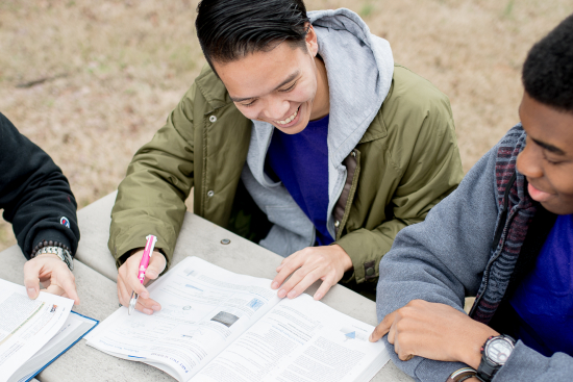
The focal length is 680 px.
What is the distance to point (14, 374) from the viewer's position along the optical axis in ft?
4.66

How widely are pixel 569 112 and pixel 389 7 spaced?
420 cm

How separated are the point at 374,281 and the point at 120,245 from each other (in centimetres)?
78

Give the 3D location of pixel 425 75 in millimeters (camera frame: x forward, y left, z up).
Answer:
(4428, -887, 731)

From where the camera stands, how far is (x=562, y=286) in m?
1.56

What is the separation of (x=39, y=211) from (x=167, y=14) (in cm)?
351

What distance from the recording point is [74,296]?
66.6 inches

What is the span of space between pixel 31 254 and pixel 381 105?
1084 mm

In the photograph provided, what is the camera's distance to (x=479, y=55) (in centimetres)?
465

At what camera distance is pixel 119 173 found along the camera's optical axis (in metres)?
3.74

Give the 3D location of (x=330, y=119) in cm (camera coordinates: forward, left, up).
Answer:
(206, -13, 21)

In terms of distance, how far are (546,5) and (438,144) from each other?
3.69 meters

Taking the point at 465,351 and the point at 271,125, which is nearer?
the point at 465,351

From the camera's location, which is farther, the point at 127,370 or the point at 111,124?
the point at 111,124

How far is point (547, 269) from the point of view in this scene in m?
1.58

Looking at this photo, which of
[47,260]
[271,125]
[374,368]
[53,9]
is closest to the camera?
[374,368]

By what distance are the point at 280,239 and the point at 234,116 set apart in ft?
1.77

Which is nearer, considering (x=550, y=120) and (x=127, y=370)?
(x=550, y=120)

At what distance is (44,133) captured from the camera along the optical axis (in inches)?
157

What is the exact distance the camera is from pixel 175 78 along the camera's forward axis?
4.49 meters

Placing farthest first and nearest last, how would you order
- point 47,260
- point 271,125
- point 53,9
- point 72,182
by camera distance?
point 53,9 → point 72,182 → point 271,125 → point 47,260

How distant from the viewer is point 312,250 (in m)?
1.80

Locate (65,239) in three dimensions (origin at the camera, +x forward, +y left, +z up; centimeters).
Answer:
(187, 61, -14)
